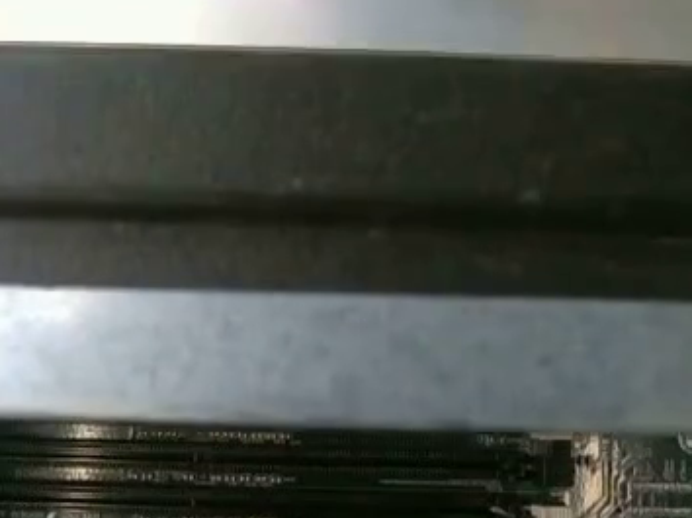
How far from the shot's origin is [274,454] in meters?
0.180

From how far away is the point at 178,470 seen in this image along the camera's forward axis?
0.178m

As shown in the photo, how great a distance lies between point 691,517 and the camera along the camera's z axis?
0.185 metres

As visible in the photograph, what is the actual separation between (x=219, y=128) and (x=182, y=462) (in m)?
0.154

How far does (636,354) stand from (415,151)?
0.049 feet

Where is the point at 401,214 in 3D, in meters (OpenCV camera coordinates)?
(0.003, -0.002, 0.039)

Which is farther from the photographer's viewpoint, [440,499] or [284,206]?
[440,499]

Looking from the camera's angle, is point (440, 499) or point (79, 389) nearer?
point (79, 389)

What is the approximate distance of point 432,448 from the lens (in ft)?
0.597

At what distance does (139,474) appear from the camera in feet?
0.582

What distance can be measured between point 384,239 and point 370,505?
15.2 centimetres

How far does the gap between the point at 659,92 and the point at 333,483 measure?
15.4 centimetres

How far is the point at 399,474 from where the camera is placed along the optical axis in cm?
18.1

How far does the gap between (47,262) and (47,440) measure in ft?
0.513

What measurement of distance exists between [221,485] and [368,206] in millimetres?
153

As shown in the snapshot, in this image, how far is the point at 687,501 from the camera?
0.610 ft

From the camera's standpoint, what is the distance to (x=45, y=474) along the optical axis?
0.578 feet

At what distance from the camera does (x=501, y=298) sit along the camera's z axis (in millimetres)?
39

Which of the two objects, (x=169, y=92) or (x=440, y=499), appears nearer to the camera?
(x=169, y=92)

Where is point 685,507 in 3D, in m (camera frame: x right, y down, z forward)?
(0.081, 0.059, 0.186)

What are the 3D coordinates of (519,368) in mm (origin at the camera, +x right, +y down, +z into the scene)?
(9, 5, 39)
